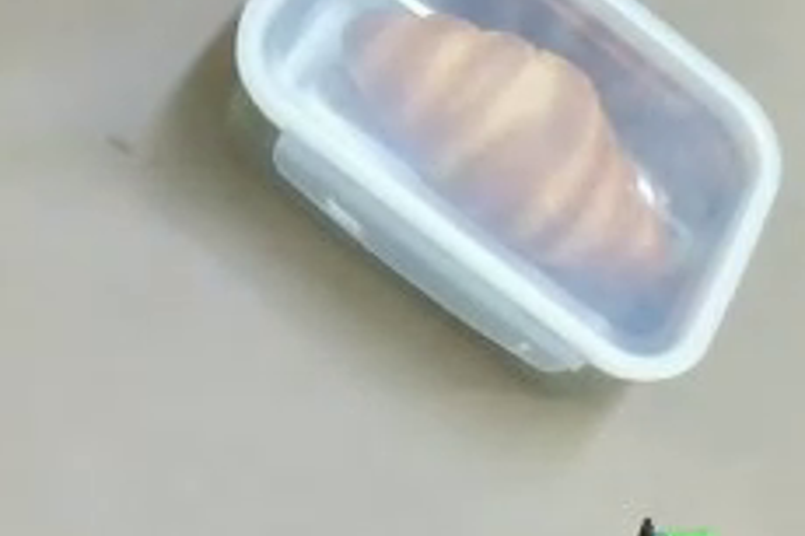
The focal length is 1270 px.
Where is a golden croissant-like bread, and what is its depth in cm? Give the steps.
Location: (495, 117)
Opposite edges: (397, 15), (654, 273)
Size in the image = √((654 − 397)² + (273 − 15)²) = 364 px
True size ≈ 13.3 cm
Distance = focal length × true size / size in the image = 1270 × 13.3 / 364 = 46.4 cm
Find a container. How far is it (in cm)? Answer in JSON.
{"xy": [575, 204], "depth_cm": 44.2}
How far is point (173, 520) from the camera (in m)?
0.40
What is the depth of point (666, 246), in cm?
45.2
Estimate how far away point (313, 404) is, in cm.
42.4
